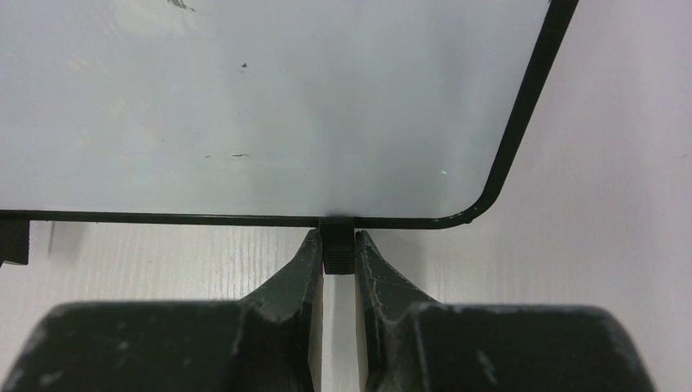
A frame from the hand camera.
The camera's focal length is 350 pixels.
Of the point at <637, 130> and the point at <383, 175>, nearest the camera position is the point at <383, 175>.
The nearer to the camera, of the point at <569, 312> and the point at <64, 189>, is the point at <569, 312>.
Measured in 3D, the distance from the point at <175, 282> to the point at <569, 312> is 7 inches.
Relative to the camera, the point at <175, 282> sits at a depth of 7 inches.
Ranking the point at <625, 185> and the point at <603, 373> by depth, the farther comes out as the point at <625, 185>.
